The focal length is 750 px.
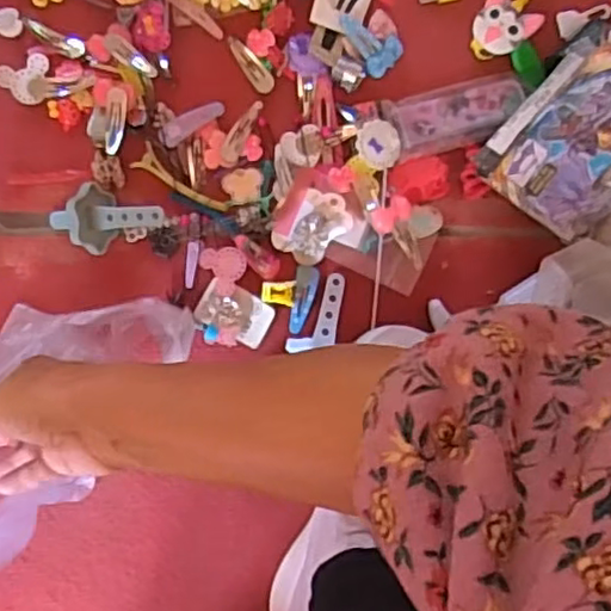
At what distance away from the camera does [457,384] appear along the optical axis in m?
0.228

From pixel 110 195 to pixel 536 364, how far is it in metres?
0.361

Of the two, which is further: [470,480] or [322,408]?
[322,408]

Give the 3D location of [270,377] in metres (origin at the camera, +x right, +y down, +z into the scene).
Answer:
(-0.014, 0.029, 0.299)

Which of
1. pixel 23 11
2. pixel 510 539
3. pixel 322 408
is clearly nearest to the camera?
pixel 510 539

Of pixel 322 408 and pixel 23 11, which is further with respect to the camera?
pixel 23 11

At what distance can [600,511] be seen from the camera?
0.571ft

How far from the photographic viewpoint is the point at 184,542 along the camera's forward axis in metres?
0.562

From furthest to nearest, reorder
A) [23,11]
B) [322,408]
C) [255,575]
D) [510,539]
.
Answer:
1. [255,575]
2. [23,11]
3. [322,408]
4. [510,539]

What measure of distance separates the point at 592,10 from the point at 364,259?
0.246 meters

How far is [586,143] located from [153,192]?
297 mm

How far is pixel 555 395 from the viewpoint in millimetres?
238

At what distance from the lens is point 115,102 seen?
0.512m

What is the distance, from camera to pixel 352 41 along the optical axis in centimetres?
52.9

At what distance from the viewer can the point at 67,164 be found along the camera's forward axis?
20.59 inches

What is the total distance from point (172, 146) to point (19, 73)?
4.56 inches

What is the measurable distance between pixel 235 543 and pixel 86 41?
38.0 centimetres

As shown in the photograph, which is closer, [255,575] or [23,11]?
[23,11]

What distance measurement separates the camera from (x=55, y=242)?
0.527m

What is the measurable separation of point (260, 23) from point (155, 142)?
0.377 feet

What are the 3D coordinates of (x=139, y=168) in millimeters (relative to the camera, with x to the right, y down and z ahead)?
(-118, -97, 523)

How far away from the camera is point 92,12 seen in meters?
0.513

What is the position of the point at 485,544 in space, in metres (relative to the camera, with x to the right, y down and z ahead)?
(0.045, 0.061, 0.197)
